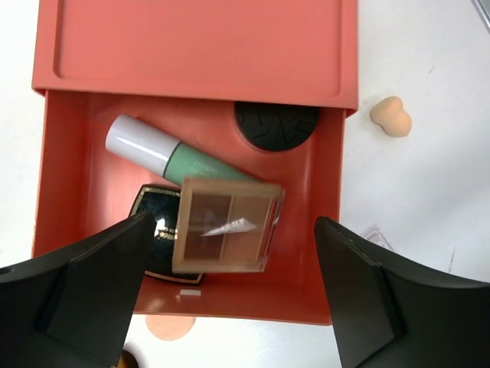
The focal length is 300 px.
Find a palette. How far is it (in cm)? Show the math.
Location: (227, 221)
Endpoints: (177, 222), (272, 233)
Apparent span = √((272 - 177)² + (233 - 222)²) = 96 px
True span ≈ 6.7 cm
Depth = focal length · true span / apparent span = 300 · 6.7 / 96 = 20.9 cm
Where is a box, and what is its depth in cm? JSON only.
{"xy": [104, 69], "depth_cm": 16.4}
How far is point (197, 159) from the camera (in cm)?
21.1
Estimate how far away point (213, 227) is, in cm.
19.9
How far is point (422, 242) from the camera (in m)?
0.407
